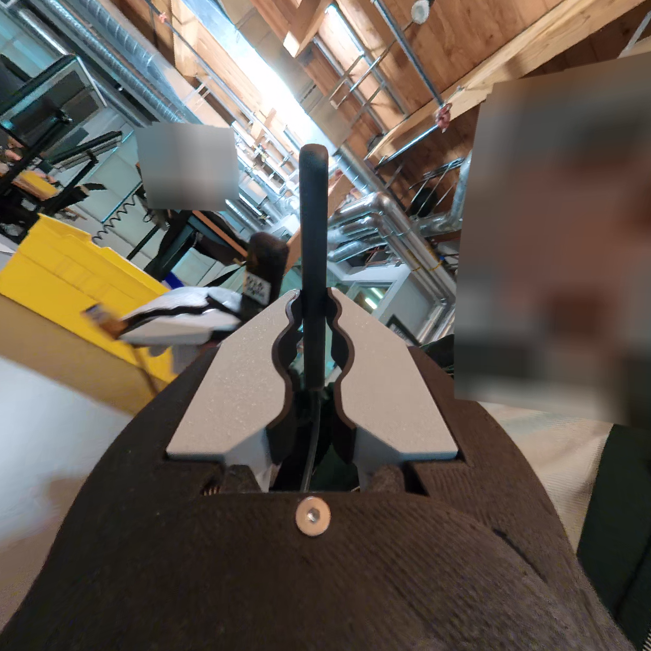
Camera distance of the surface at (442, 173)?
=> 3.1 m
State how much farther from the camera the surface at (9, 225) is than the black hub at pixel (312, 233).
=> 2.8 m
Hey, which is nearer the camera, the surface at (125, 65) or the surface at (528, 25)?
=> the surface at (528, 25)
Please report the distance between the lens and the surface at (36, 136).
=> 0.9 m
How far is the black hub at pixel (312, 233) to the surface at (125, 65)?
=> 6.2 m
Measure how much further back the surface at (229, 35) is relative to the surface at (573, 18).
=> 0.7 m
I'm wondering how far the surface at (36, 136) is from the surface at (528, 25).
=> 2.8 m
